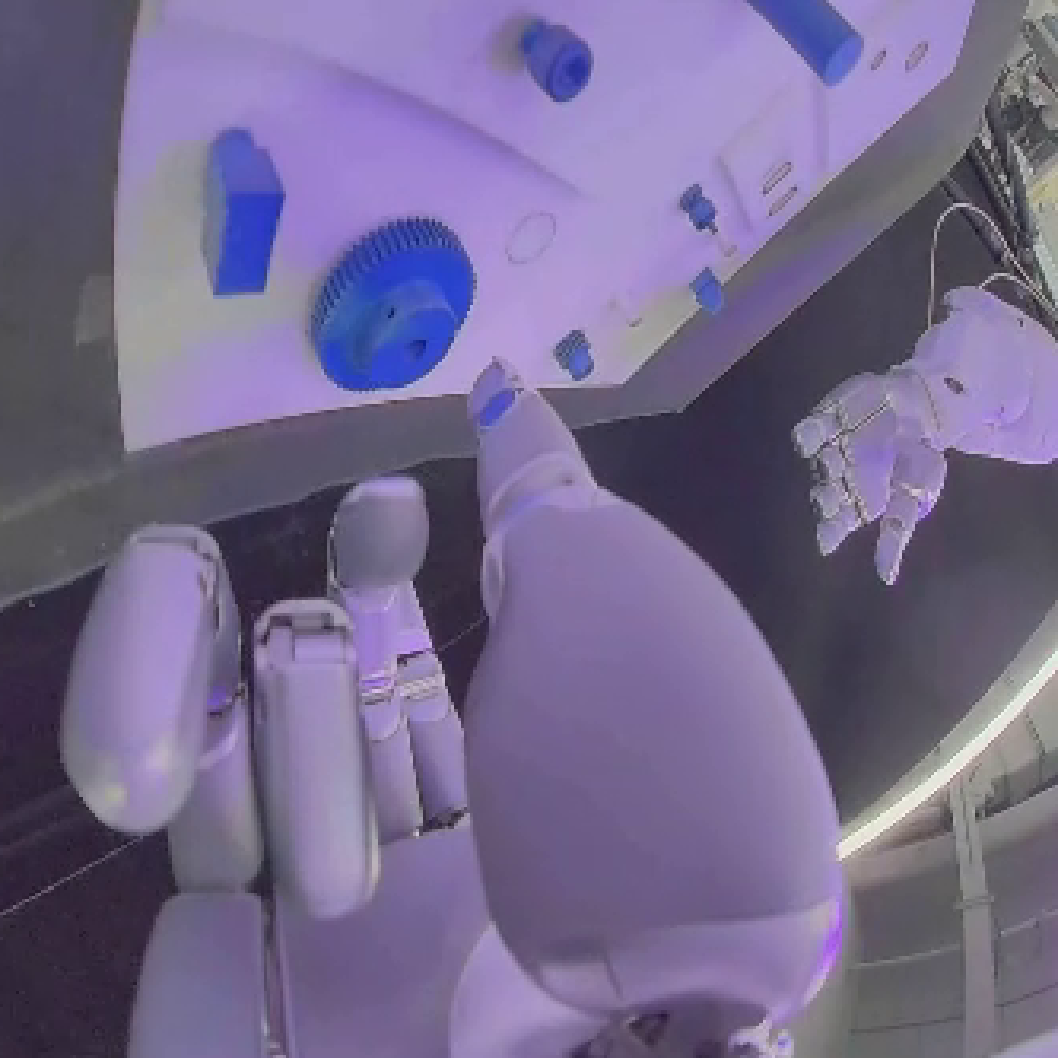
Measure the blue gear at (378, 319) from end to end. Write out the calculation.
Real size ≈ 5.8 cm
Edges: (325, 373), (460, 238)
Apparent size = √((460 - 325)² + (373 - 238)²) = 191 px
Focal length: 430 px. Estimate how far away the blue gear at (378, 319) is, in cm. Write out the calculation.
Distance from the camera = focal length · real size / apparent size = 430 · 5.8 / 191 = 13.1 cm
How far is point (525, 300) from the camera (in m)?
0.191
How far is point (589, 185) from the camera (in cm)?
13.9
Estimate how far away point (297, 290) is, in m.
0.114
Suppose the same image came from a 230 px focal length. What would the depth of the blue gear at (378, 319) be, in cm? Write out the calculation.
Distance from the camera = focal length · real size / apparent size = 230 · 5.8 / 191 = 7.0 cm
